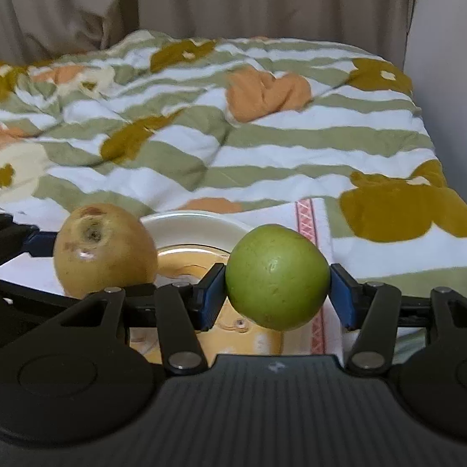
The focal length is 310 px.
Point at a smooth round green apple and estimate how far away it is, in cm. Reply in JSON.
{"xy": [276, 275], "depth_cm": 11.8}
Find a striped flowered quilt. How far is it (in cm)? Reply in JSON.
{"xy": [135, 126], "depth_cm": 67.1}
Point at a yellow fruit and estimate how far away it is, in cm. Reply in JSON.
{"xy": [104, 247], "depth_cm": 15.5}
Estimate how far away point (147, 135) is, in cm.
63.8
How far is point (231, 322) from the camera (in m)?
0.230
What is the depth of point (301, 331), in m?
0.202
